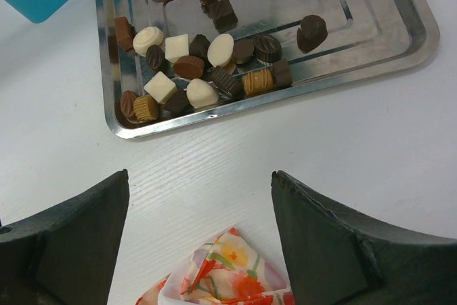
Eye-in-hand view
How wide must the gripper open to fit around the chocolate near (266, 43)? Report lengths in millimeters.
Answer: Roughly 25 mm.
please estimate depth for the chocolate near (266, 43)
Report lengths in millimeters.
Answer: Roughly 305 mm.
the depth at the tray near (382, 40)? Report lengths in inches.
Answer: Roughly 11.5 in.
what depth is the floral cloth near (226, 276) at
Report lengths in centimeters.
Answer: Roughly 26.1 cm.
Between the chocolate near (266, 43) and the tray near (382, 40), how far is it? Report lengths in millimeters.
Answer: Roughly 115 mm.
